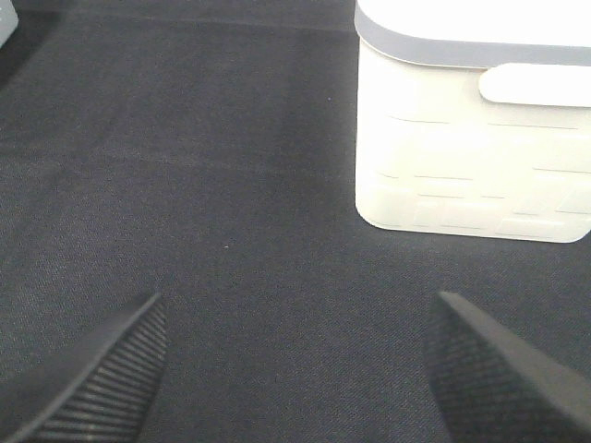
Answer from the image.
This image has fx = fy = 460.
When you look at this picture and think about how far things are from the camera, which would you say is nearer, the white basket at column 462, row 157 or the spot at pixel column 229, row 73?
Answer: white basket at column 462, row 157
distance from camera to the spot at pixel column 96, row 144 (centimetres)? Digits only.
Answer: 51.5
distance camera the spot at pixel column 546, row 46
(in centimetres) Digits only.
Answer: 27.6
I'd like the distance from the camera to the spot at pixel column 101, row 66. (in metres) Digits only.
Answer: 0.609
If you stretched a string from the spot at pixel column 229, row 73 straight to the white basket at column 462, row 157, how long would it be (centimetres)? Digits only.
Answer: 35.2
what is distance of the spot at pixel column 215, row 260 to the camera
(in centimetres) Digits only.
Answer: 42.1
